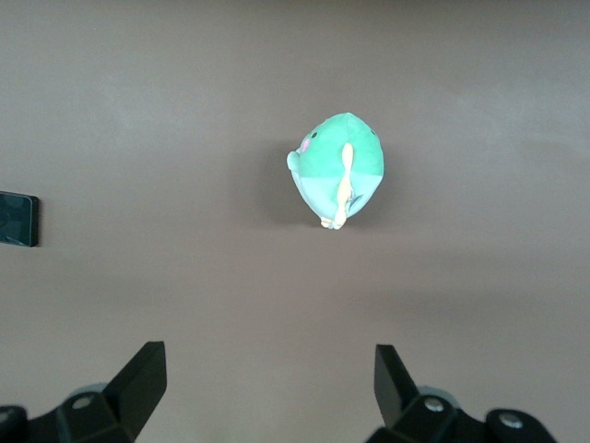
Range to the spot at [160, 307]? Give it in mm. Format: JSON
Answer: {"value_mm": 615}
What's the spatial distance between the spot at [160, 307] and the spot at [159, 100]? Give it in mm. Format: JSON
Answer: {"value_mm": 346}
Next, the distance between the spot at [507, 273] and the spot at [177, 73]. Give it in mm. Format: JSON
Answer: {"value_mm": 631}
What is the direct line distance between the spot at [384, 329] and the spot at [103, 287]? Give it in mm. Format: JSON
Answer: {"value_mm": 490}
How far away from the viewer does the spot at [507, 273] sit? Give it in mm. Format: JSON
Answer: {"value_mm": 597}
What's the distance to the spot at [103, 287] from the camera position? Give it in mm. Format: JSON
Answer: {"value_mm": 610}
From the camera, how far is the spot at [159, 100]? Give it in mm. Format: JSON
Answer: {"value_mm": 563}
